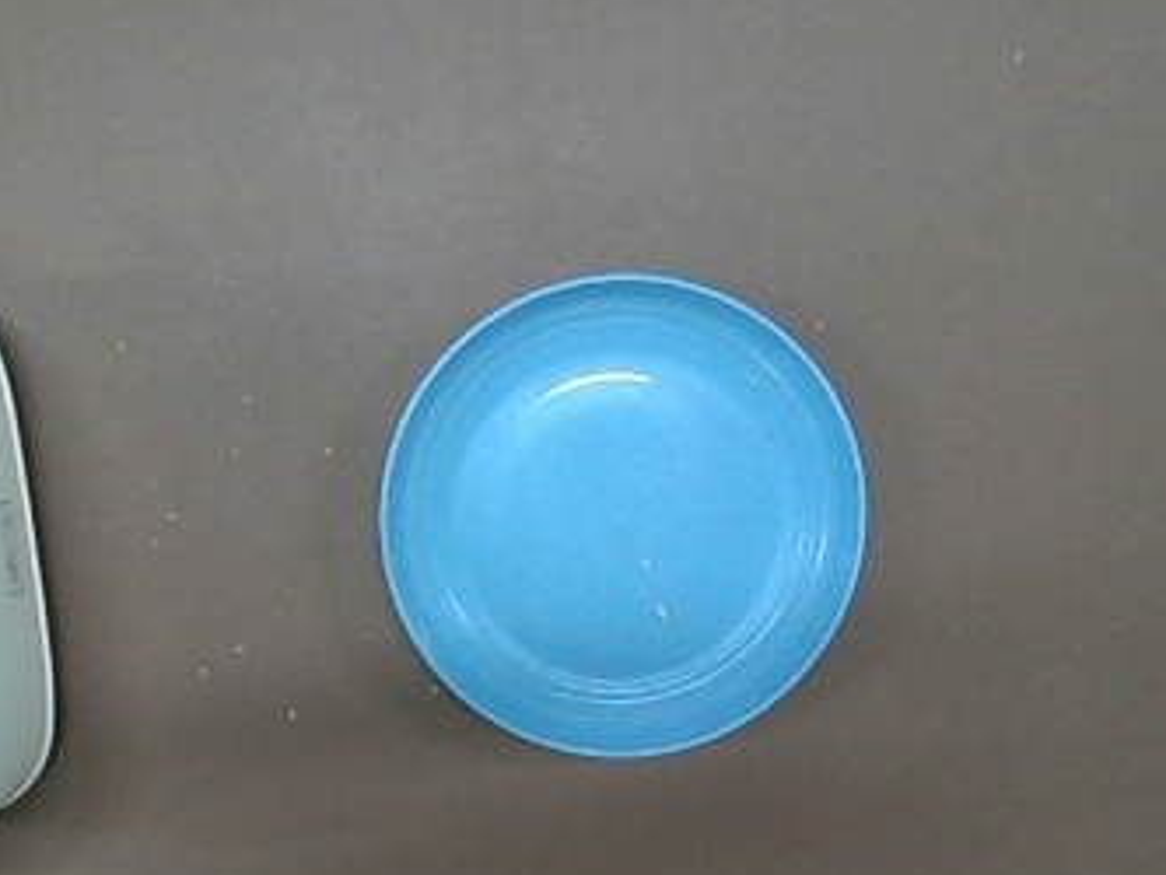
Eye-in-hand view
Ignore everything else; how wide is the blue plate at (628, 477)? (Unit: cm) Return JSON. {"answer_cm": 19.9}
